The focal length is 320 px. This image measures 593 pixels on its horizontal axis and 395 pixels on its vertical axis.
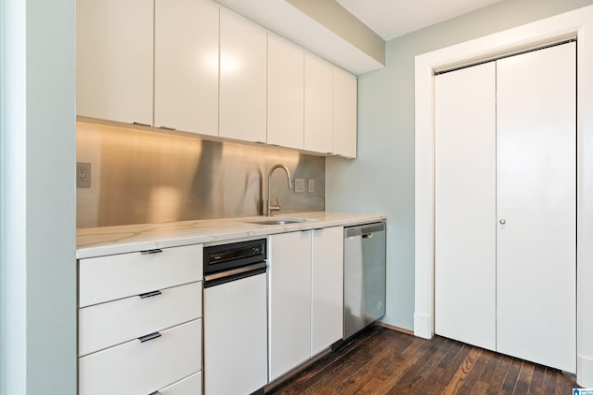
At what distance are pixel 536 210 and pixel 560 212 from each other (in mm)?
126

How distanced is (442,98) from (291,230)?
1.66m

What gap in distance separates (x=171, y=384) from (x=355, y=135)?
7.70 ft

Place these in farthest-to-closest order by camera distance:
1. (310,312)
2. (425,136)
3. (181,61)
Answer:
(425,136) → (310,312) → (181,61)

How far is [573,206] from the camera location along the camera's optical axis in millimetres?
1987

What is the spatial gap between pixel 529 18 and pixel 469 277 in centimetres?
182

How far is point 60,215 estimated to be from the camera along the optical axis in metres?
1.03

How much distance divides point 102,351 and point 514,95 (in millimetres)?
2732

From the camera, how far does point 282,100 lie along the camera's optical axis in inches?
86.0

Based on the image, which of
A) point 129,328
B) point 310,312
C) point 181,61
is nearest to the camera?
point 129,328

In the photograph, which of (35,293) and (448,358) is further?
(448,358)

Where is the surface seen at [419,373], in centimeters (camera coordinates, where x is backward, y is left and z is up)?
(-199, -77, -111)

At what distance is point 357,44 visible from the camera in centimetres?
240

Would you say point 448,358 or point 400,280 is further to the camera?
point 400,280

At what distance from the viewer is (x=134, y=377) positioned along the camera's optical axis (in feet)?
3.92

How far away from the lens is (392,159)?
2.70 metres

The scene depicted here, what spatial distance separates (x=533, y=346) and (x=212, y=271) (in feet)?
7.20

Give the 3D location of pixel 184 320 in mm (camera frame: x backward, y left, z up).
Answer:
(-1343, 476, -521)

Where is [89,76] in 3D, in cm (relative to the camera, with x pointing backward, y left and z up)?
(-131, 85, 50)

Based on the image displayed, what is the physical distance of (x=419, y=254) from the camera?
8.27 feet

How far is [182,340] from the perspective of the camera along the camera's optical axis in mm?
1337

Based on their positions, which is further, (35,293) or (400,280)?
(400,280)

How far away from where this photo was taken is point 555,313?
80.9 inches
